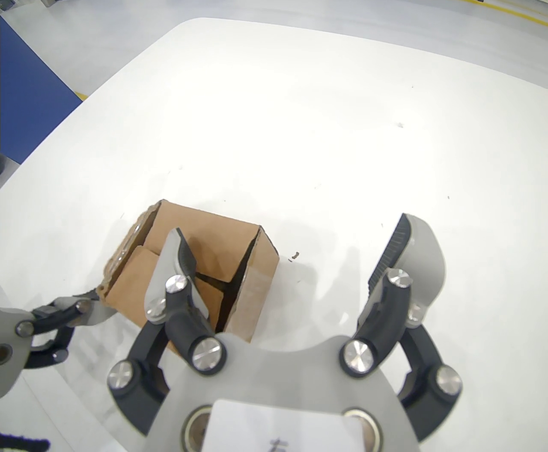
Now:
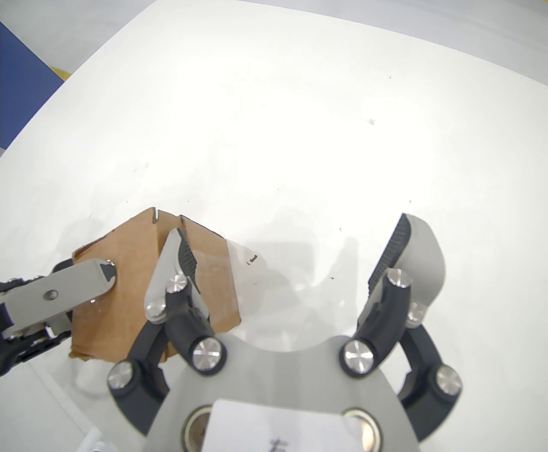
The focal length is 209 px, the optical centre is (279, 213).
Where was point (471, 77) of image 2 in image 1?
[486, 89]
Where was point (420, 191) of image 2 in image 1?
[452, 191]
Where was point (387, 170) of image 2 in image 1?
[418, 171]
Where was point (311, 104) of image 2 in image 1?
[337, 113]
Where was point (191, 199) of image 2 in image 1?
[225, 200]
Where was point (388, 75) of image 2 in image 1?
[409, 88]
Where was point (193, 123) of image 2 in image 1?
[224, 131]
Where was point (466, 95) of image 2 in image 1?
[484, 105]
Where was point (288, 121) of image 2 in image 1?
[317, 128]
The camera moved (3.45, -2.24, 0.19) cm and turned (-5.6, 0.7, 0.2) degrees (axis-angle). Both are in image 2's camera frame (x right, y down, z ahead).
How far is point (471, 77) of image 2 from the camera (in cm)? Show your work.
In image 1: (486, 89)
Lens distortion: too large to triangulate
Depth by eye: about 25.6 cm
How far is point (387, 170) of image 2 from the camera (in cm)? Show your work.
In image 1: (418, 171)
Lens distortion: small
With the camera's turn undone = (418, 171) rotated by (5.6, -0.7, -0.2) degrees = (418, 149)
Disparity in x = 418 - 387 = 31 px
Pixels from centre = 418 - 279 = 139 px
Depth = (focal length * move right - pixels from centre * move ahead) / disparity = (209 * 3.45 - 139 * 0.19) / 31 = (721.05 - 26.41) / 31 = 694.64 / 31 = 22.4 cm
